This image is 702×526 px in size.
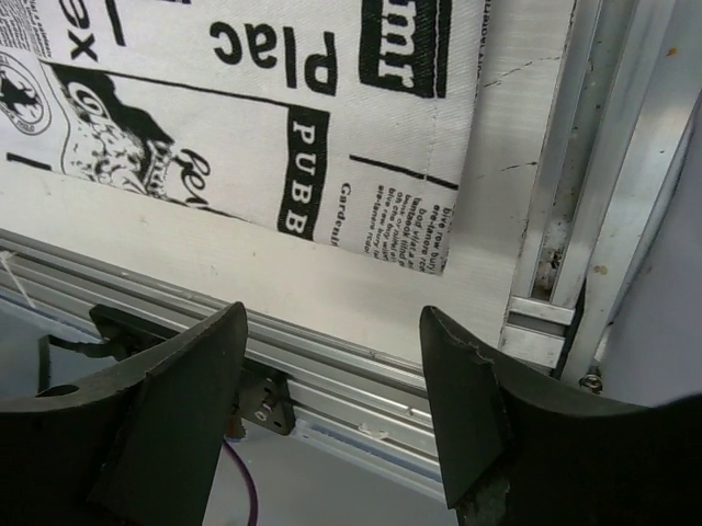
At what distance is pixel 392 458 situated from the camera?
0.308 metres

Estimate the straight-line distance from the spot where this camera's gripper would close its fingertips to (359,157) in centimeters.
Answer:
6.2

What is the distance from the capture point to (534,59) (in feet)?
0.421

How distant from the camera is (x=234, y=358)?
13.5 cm

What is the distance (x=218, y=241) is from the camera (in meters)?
0.248

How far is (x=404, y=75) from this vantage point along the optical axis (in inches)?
5.55

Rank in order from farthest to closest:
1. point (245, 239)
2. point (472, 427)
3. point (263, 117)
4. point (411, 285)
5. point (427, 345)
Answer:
point (245, 239), point (411, 285), point (263, 117), point (427, 345), point (472, 427)

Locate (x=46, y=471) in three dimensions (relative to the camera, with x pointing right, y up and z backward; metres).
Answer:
(-0.039, -0.026, -0.055)

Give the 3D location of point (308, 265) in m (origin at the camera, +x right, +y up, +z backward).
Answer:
(-0.023, 0.002, -0.228)

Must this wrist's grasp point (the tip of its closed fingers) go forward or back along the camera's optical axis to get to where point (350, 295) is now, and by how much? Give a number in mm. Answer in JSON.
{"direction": "forward", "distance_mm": 76}

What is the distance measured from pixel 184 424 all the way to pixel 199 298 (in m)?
0.219

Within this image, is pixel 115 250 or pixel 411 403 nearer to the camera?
pixel 411 403

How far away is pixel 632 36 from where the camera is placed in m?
0.132

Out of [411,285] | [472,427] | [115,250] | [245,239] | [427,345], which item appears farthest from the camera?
[115,250]

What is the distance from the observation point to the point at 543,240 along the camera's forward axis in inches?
7.08

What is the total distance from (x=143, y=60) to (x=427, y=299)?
16.7 cm

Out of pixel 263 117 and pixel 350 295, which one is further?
pixel 350 295

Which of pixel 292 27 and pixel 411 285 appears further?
pixel 411 285

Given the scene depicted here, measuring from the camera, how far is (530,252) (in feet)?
0.594

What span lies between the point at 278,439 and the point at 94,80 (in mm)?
304

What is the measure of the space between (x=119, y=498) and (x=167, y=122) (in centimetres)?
17.6

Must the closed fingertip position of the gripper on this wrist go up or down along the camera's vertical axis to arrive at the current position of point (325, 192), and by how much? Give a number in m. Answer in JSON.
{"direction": "up", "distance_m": 0.048}

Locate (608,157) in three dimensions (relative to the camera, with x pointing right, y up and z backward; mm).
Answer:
(91, 40, -151)

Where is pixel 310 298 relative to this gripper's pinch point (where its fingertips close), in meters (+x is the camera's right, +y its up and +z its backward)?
(-0.016, 0.000, -0.092)

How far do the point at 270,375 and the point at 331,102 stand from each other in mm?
207

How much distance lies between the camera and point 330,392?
0.298m

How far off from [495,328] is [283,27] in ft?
0.493
